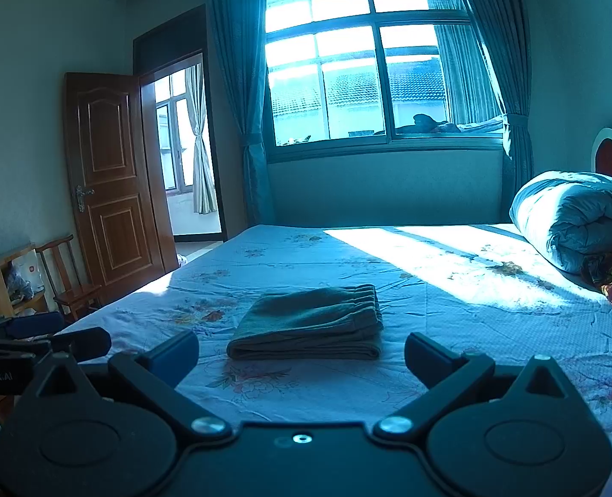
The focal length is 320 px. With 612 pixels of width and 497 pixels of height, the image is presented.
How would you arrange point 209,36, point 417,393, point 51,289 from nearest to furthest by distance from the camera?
point 417,393
point 51,289
point 209,36

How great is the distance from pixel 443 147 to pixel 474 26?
883 mm

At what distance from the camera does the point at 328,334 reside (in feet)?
1.871

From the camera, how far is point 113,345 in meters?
0.638

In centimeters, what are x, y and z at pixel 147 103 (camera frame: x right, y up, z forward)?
(-141.6, 131.4, 239.4)

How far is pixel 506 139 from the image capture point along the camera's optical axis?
1.580 metres

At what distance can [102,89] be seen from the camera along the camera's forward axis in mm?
1924

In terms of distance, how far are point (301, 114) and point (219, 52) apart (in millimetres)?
760

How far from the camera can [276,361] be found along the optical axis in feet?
1.827

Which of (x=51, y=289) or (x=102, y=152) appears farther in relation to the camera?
(x=102, y=152)

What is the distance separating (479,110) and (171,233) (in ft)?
9.941

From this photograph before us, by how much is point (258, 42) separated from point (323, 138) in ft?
2.733

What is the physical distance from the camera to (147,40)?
2119mm

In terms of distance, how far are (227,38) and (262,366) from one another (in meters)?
2.151

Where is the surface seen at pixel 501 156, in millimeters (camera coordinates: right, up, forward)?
(1222, 589, 1663)

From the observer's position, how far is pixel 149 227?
2.493 m

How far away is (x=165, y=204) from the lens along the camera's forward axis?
2.670 m

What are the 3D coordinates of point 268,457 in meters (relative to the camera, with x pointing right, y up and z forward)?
(-0.007, -0.038, 0.048)

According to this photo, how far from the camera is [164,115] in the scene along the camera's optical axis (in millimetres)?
4003

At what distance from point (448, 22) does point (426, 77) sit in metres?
0.874

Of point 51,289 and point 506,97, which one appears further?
point 51,289

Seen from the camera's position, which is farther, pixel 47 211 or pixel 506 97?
pixel 47 211

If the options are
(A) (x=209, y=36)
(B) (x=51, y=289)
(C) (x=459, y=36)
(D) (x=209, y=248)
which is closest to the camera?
(B) (x=51, y=289)
